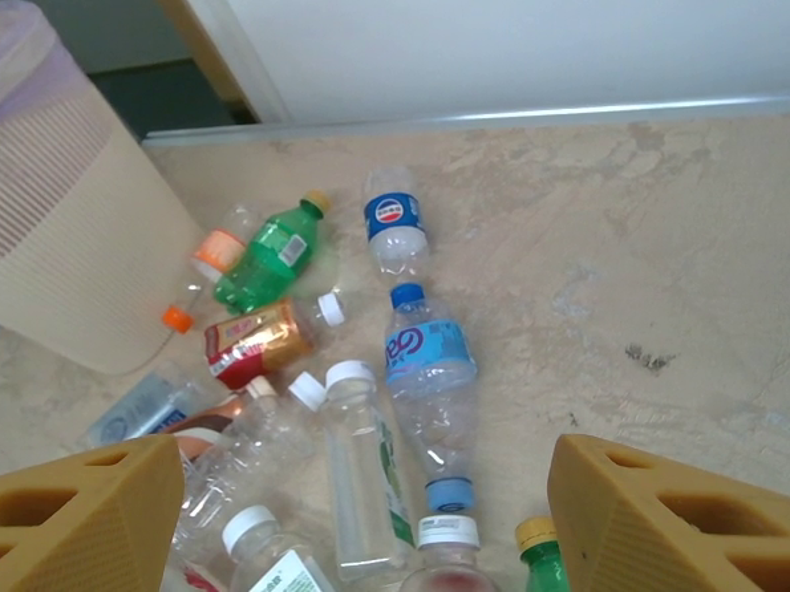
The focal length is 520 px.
In the frame, is the blue-capped bottle at (x=393, y=217) left or right of the gripper jaws?
A: left
B: right
=> B
The beige bin at (x=68, y=239) needs to end up where the blue-capped bottle at (x=393, y=217) is; how far left/right, up/down and forward/back should it go by the camera's axes?
A: 11.3 inches left / 0.9 inches down / 1.5 inches forward
B: 11.3 inches right / 0.9 inches down / 1.5 inches forward
C: 11.3 inches left / 0.9 inches up / 1.5 inches forward
D: 11.3 inches right / 0.9 inches up / 1.5 inches forward
=> D
